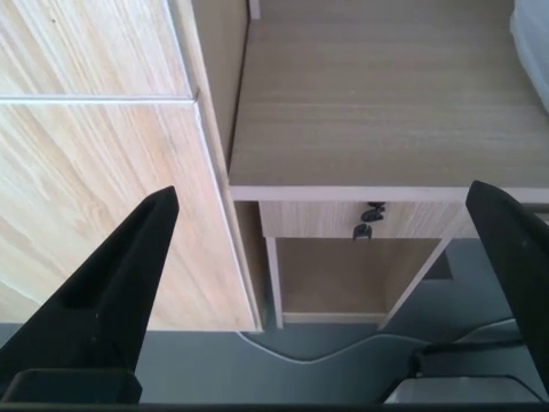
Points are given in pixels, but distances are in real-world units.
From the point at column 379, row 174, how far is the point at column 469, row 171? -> 4.1 in
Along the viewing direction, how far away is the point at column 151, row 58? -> 11.8 in
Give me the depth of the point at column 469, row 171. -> 16.7 in
